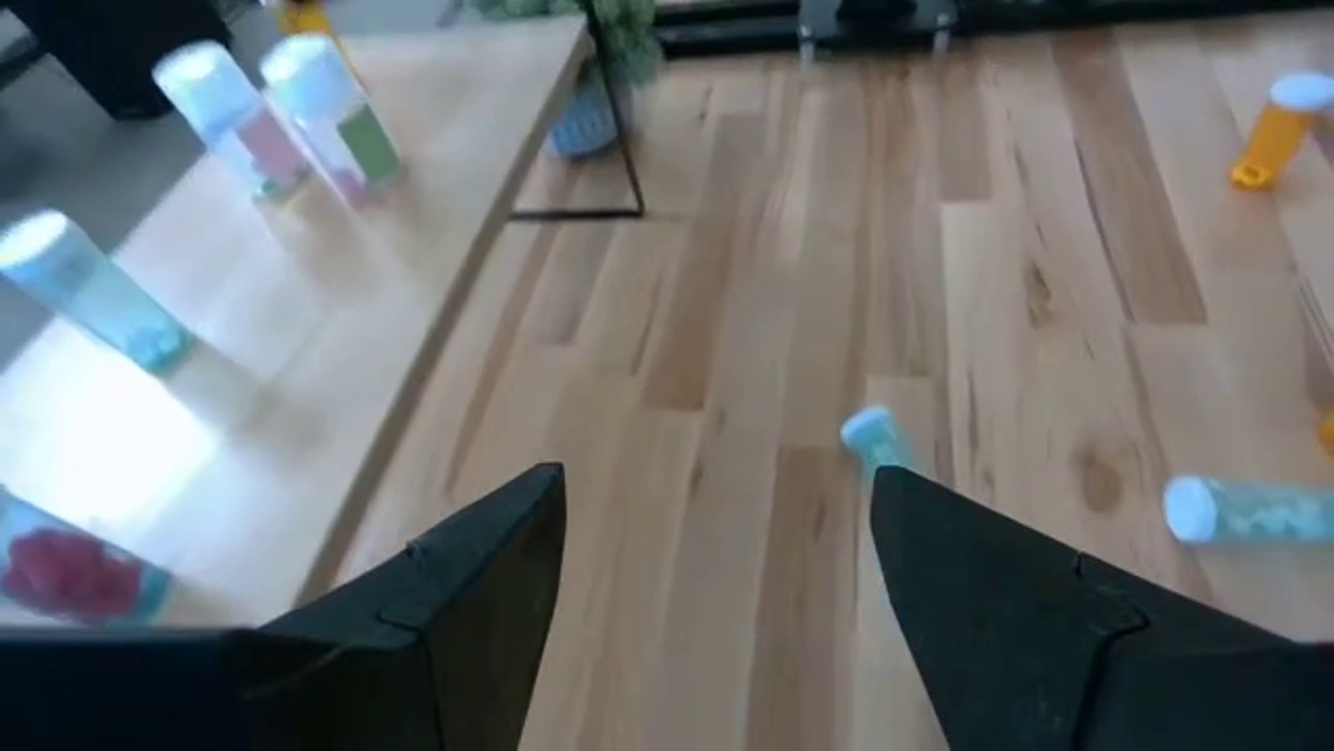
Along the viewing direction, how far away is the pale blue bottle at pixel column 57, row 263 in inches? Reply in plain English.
Maybe 9.1 inches.
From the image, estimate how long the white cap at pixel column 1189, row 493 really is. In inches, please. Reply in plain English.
Best guess, 1.1 inches.
